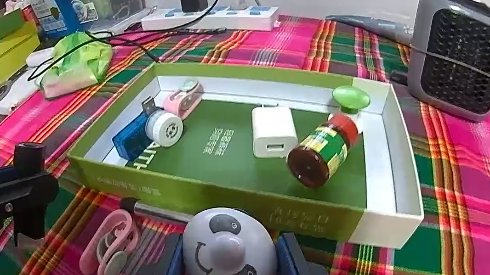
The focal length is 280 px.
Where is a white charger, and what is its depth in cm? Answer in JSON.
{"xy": [274, 131], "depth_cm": 20.2}
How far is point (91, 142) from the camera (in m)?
0.21
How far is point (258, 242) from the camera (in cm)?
10.8
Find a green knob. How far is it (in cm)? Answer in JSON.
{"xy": [350, 97], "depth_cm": 21.1}
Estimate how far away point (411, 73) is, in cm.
24.4
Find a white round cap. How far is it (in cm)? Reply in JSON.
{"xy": [164, 127], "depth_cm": 21.7}
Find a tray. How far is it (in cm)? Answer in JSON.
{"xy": [213, 190], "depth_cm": 15.7}
